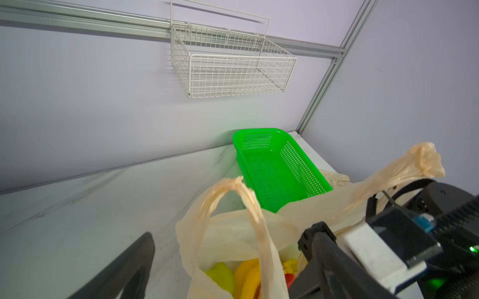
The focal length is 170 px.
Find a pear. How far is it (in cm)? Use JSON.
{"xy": [220, 274], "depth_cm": 35.6}
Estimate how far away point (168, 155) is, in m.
0.64
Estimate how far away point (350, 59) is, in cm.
70.2
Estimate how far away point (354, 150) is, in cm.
74.5
